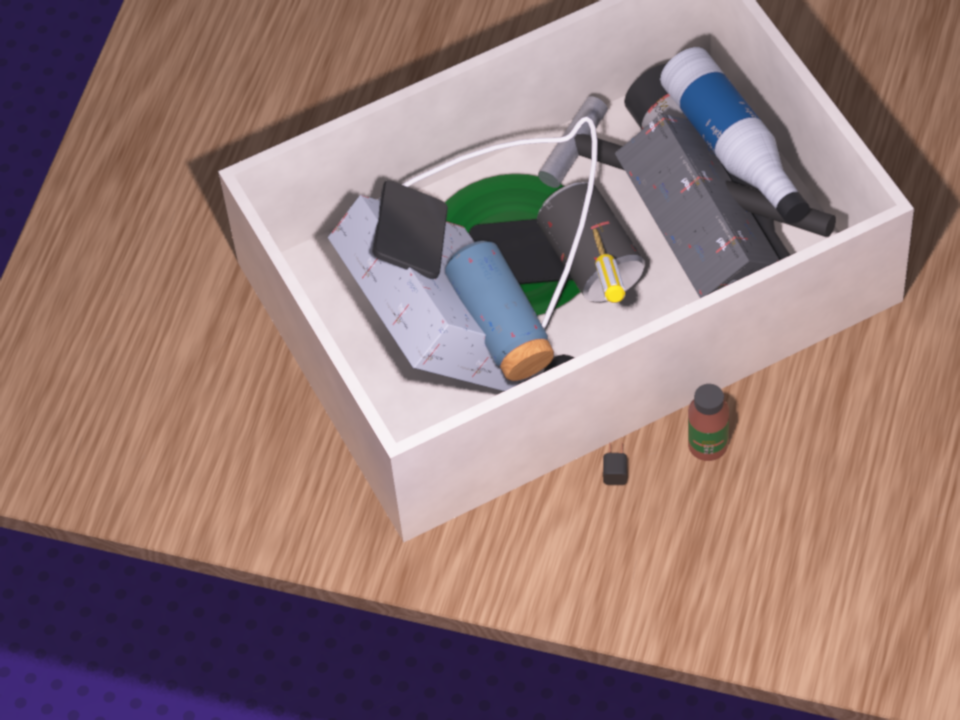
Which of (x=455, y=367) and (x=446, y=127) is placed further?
(x=446, y=127)

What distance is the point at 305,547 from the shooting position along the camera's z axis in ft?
10.017

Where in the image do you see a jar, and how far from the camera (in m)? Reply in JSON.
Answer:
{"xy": [499, 310], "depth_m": 2.978}

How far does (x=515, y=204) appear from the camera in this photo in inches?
128.36

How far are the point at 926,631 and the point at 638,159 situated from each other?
0.589 metres

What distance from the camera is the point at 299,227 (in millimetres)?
3232

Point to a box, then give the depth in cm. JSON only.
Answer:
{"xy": [694, 205], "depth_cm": 311.1}

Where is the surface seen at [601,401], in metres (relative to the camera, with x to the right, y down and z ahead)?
(0.124, 0.042, 3.026)

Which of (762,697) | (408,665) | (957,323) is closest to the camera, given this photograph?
(762,697)

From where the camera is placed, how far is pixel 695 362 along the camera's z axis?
305.9 centimetres

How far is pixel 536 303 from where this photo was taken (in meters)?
3.182

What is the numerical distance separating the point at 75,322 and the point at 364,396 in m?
0.430

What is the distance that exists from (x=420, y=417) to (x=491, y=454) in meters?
0.152

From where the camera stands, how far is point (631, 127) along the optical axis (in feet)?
10.884

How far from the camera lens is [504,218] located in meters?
3.255

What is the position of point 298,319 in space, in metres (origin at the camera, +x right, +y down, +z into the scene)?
(-0.186, -0.042, 3.050)

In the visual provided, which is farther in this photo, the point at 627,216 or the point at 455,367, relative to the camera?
the point at 627,216

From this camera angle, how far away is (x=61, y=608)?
12.437 ft

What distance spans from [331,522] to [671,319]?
41.3cm
